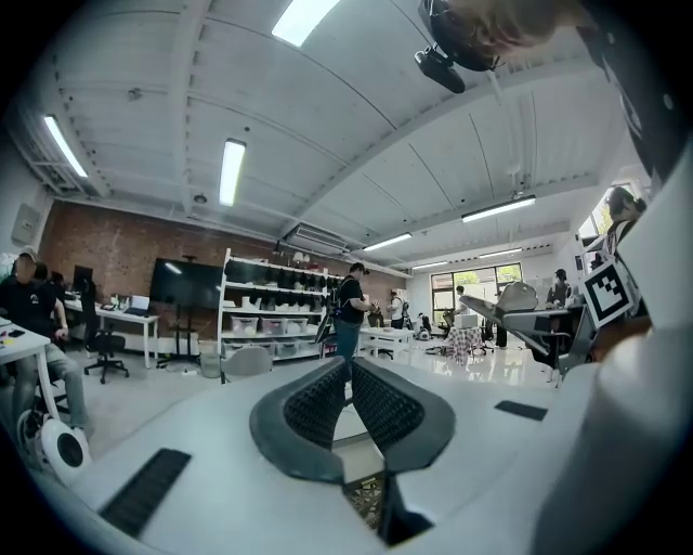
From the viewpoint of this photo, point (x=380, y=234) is 3.884 m away.
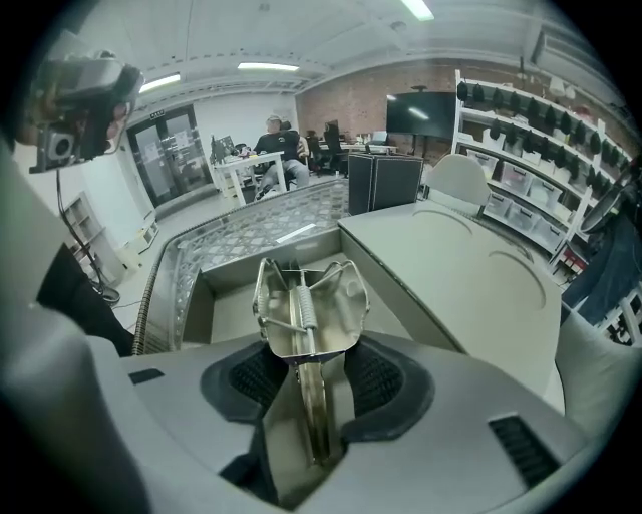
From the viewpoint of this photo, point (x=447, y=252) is 0.123 m away.
